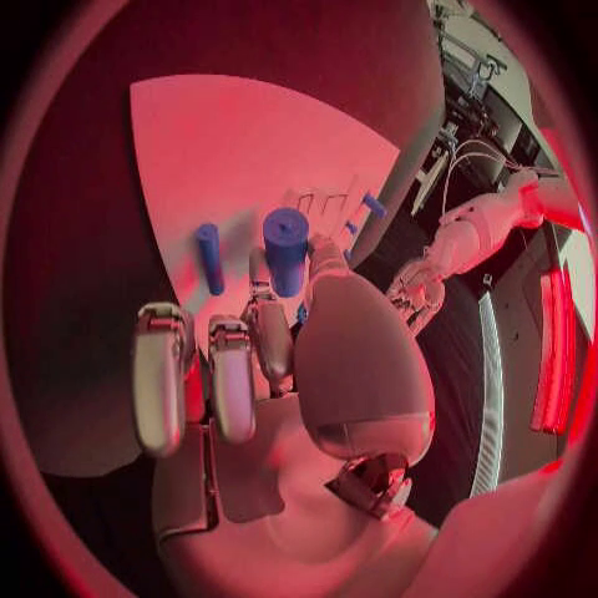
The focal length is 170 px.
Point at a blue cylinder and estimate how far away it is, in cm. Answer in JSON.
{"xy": [206, 237], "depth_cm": 9.1}
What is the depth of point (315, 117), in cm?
10.1
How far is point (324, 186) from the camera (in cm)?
16.5
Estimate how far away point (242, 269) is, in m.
0.156
